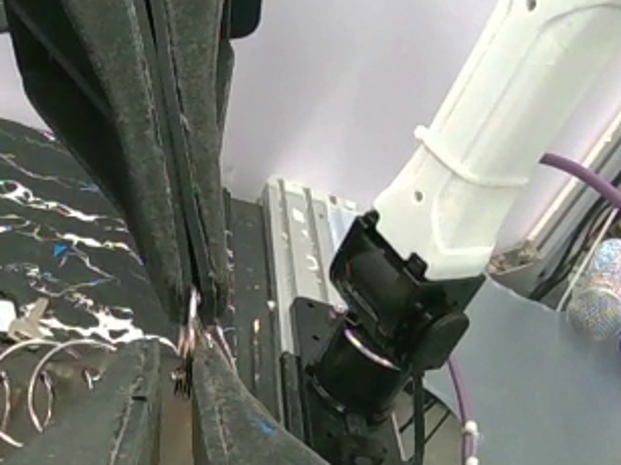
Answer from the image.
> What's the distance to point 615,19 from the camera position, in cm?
It's about 41.0 centimeters away.
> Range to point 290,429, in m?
Maybe 0.098 meters.
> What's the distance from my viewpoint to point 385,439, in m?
It's about 0.570 meters away.
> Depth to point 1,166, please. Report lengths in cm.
That's 64.2 centimeters.
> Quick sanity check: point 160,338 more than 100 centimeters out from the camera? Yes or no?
No
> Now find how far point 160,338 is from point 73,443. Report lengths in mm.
Looks like 478 millimeters.
